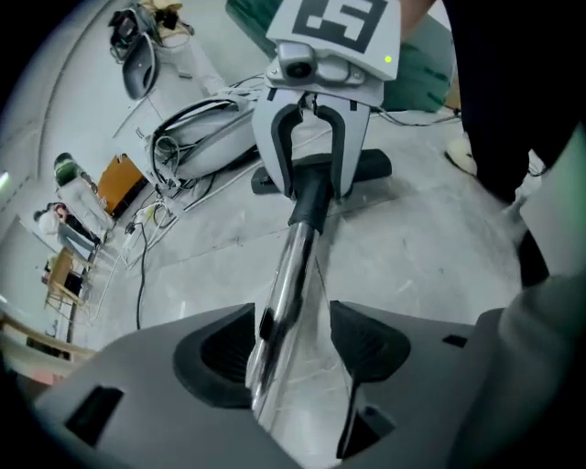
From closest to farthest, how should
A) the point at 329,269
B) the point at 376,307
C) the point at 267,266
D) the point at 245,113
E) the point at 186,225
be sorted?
1. the point at 376,307
2. the point at 329,269
3. the point at 267,266
4. the point at 245,113
5. the point at 186,225

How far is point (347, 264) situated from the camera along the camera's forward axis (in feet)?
0.462

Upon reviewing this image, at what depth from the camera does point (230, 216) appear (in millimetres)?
249

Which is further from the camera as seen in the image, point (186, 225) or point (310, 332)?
point (186, 225)

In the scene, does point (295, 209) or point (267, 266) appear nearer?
point (295, 209)

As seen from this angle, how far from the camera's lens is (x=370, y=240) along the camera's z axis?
14.8cm

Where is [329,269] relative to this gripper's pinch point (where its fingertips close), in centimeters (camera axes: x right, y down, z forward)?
(3.0, -1.7, 3.3)

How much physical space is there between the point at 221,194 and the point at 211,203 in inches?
1.31

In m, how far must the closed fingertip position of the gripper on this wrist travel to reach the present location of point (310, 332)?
0.039

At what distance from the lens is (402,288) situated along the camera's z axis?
11.1 cm

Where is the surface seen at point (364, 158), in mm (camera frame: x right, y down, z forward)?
(95, -104, 158)

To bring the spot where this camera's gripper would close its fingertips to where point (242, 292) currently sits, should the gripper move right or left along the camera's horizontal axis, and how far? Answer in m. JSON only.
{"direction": "left", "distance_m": 0.070}

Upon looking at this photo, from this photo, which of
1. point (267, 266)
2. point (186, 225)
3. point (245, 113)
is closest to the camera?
point (267, 266)

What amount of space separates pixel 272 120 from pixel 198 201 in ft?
1.068

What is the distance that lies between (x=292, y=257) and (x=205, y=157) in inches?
12.96

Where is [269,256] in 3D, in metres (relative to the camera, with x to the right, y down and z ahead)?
(-0.030, 0.026, 0.175)

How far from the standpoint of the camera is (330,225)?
0.565 ft

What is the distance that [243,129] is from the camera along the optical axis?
0.245 m

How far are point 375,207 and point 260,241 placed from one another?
0.543 ft

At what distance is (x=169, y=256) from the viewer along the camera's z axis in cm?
24.2

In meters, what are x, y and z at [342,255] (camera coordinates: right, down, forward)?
(0.055, 0.022, 0.148)

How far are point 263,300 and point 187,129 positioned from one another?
0.365 meters

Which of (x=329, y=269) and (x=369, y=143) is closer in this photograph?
(x=329, y=269)

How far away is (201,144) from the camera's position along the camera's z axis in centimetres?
24.2

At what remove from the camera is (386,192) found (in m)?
0.172

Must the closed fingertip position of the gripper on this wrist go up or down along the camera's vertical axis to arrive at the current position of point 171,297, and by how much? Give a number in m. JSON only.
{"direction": "down", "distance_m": 0.053}

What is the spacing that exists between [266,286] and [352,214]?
0.139 meters
